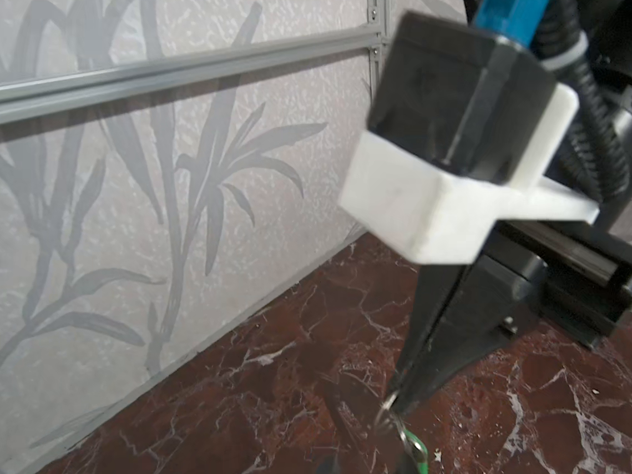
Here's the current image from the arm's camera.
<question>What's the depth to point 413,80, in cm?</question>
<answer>About 7.9cm.</answer>
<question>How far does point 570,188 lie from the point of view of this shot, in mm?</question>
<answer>That's 116mm.</answer>
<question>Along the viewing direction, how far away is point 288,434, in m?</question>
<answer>Maybe 0.487m.</answer>
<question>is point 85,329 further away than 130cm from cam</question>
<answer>no</answer>
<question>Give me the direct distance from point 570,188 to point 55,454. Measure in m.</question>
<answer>Roughly 0.652m in a straight line.</answer>
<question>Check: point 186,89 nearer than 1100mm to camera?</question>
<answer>yes</answer>
